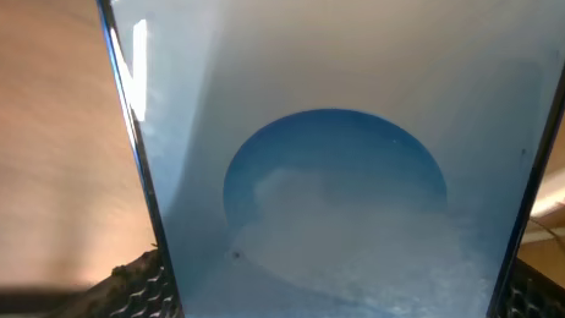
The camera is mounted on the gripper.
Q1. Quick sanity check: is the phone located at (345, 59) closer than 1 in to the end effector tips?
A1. no

